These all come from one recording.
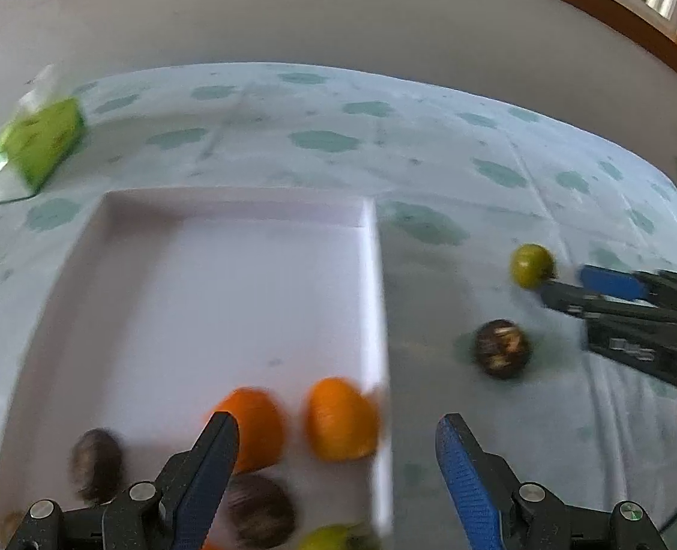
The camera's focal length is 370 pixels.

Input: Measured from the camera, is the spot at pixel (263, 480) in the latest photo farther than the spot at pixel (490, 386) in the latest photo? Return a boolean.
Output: False
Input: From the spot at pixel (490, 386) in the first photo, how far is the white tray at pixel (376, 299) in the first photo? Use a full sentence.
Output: The Euclidean distance from the spot at pixel (490, 386) in the first photo to the white tray at pixel (376, 299) in the first photo measures 9.1 centimetres.
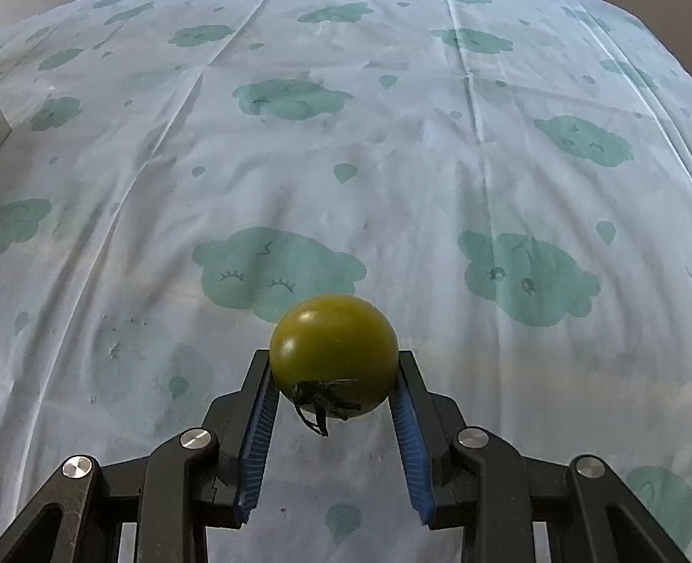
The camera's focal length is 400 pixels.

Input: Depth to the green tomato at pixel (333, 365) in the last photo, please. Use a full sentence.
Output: The green tomato at pixel (333, 365) in the last photo sits 10.2 centimetres from the camera.
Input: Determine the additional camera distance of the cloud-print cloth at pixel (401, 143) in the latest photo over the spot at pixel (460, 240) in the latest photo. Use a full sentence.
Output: The depth gap between the spot at pixel (460, 240) in the latest photo and the farther cloud-print cloth at pixel (401, 143) in the latest photo is 3.2 centimetres.
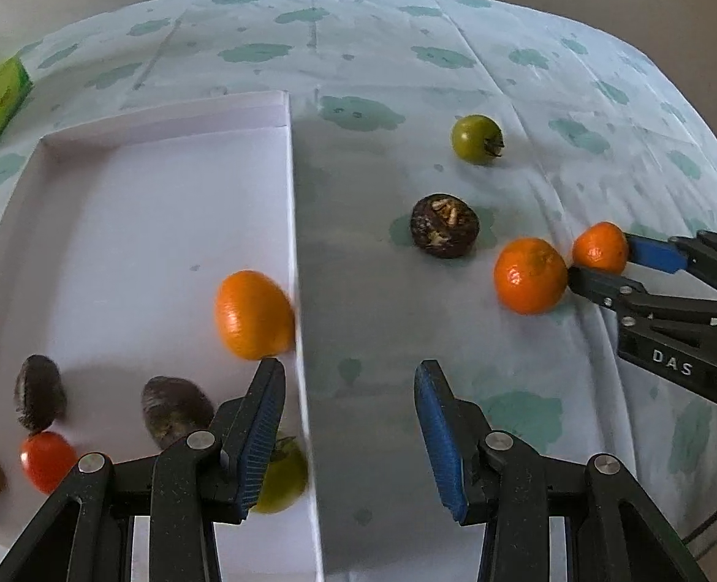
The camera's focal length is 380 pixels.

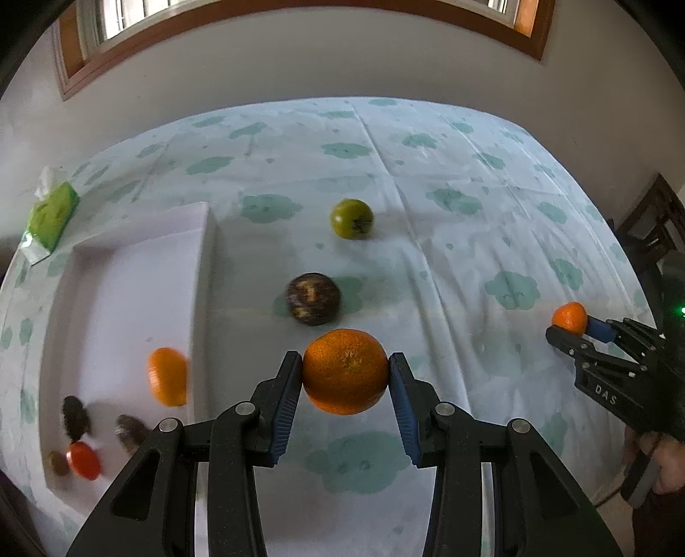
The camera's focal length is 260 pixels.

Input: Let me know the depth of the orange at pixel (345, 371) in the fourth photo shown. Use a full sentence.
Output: The camera's distance to the orange at pixel (345, 371) in the fourth photo shown comes out to 10.6 centimetres.
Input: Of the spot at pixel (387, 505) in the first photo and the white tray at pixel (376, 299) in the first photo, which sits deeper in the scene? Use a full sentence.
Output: Ranking the spot at pixel (387, 505) in the first photo and the white tray at pixel (376, 299) in the first photo by depth, the farther comes out as the white tray at pixel (376, 299) in the first photo.
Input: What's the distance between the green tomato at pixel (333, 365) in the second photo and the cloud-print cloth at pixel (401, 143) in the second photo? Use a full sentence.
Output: The Euclidean distance from the green tomato at pixel (333, 365) in the second photo to the cloud-print cloth at pixel (401, 143) in the second photo measures 14.1 centimetres.
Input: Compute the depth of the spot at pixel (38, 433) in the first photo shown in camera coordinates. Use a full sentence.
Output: The z-distance from the camera to the spot at pixel (38, 433) in the first photo shown is 15.3 centimetres.
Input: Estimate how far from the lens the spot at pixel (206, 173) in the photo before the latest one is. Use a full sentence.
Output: The camera's distance to the spot at pixel (206, 173) in the photo before the latest one comes out to 22.6 centimetres.
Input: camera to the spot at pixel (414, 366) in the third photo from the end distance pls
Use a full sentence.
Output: The spot at pixel (414, 366) in the third photo from the end sits 10.9 centimetres from the camera.
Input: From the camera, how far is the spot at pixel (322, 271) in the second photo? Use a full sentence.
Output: By my estimate, the spot at pixel (322, 271) in the second photo is 16.3 centimetres from the camera.
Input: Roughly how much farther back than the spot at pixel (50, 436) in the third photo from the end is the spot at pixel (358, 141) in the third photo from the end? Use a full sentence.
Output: The difference in camera distance, the spot at pixel (358, 141) in the third photo from the end minus the spot at pixel (50, 436) in the third photo from the end, is 7.8 centimetres.
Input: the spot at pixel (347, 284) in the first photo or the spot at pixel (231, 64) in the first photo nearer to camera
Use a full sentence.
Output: Between the spot at pixel (231, 64) in the first photo and the spot at pixel (347, 284) in the first photo, the nearer to the camera turns out to be the spot at pixel (347, 284) in the first photo.
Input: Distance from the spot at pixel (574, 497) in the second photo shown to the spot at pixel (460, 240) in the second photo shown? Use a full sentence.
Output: Going straight from the spot at pixel (460, 240) in the second photo shown to the spot at pixel (574, 497) in the second photo shown covers 12.5 centimetres.
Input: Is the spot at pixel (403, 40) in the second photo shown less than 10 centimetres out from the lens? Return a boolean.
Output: False
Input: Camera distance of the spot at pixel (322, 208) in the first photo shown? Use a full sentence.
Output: The distance between the lens and the spot at pixel (322, 208) in the first photo shown is 26.9 centimetres.
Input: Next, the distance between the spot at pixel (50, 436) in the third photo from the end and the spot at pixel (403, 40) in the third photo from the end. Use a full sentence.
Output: The distance of the spot at pixel (50, 436) in the third photo from the end from the spot at pixel (403, 40) in the third photo from the end is about 33.0 centimetres.
